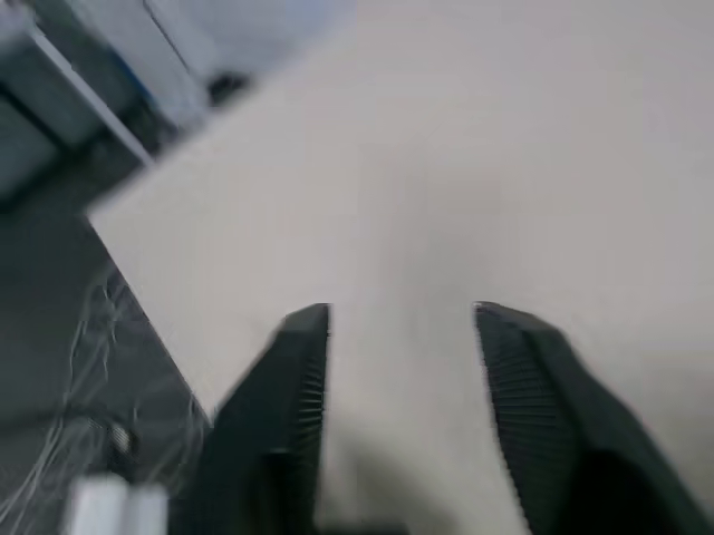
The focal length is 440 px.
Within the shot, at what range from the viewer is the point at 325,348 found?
0.294ft

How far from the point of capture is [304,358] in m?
0.07

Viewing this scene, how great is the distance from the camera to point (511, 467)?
80 mm

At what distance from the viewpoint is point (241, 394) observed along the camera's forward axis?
0.07m

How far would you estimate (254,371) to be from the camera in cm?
7.1

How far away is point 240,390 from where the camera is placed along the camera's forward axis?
0.07m

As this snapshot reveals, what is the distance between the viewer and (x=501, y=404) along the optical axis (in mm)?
85
